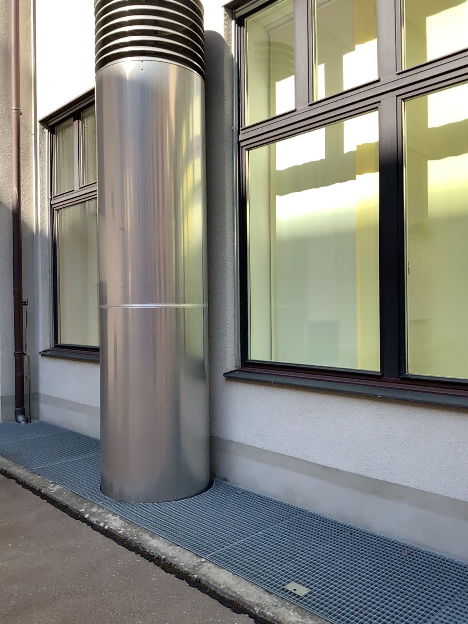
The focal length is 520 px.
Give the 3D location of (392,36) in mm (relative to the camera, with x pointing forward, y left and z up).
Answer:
(3408, -1027, 1784)

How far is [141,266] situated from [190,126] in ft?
3.66

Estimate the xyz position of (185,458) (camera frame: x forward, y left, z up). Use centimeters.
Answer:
(361, 34, -102)

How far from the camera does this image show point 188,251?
151 inches

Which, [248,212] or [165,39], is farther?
[248,212]

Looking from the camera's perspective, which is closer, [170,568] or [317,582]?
[317,582]

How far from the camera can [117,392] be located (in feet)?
11.5

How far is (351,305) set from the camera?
151 inches

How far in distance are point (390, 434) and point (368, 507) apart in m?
0.47

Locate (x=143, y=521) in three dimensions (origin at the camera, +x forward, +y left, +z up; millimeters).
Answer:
(3199, 558, -1295)

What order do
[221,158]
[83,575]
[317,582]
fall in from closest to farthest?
[317,582], [83,575], [221,158]

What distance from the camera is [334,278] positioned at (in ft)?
13.0

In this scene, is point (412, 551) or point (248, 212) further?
point (248, 212)

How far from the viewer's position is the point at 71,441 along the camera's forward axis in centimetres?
491

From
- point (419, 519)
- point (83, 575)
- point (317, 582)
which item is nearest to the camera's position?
point (317, 582)

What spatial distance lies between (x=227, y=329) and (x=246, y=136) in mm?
1502

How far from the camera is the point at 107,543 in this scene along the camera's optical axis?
296 centimetres

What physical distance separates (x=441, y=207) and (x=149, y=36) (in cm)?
225

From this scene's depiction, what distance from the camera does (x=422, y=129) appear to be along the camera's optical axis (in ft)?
10.9

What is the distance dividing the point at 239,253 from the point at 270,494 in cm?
178

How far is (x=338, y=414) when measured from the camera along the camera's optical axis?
3.26 metres

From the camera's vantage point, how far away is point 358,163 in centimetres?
375

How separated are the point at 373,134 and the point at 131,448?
8.98 ft
